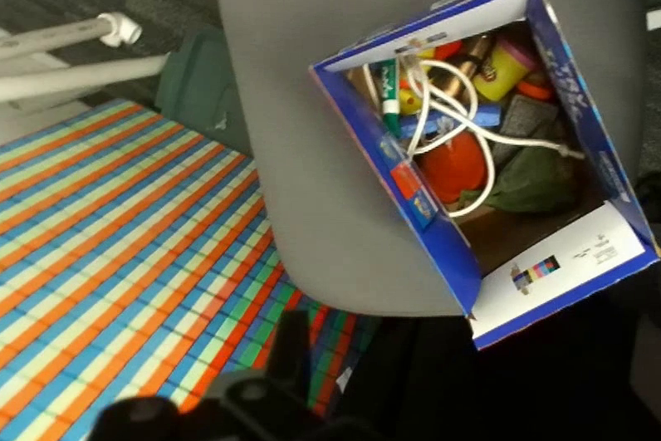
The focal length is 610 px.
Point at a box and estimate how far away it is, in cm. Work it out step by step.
Location: (583, 249)
Edges: (418, 14), (564, 306)
Apparent size = sqrt((564 - 418)^2 + (306 - 14)^2) = 326 px
True size ≈ 26.2 cm
Distance = focal length * true size / apparent size = 610 * 26.2 / 326 = 49.0 cm
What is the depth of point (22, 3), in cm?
125.0
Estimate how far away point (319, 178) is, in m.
0.715
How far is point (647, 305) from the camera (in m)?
0.711
